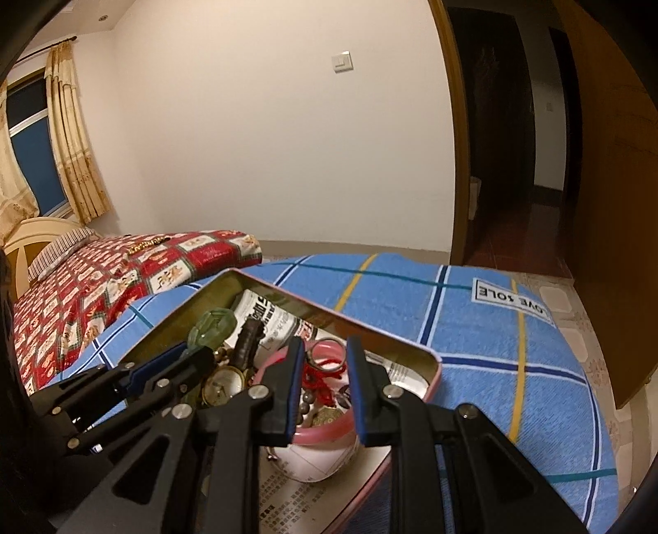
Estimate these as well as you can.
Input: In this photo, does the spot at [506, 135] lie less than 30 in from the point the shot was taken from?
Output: No.
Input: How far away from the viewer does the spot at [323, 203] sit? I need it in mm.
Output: ~1278 mm.
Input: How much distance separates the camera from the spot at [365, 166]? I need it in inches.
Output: ~42 in.
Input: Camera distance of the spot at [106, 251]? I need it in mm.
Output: ~707 mm.
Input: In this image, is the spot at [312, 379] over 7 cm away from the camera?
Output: Yes.
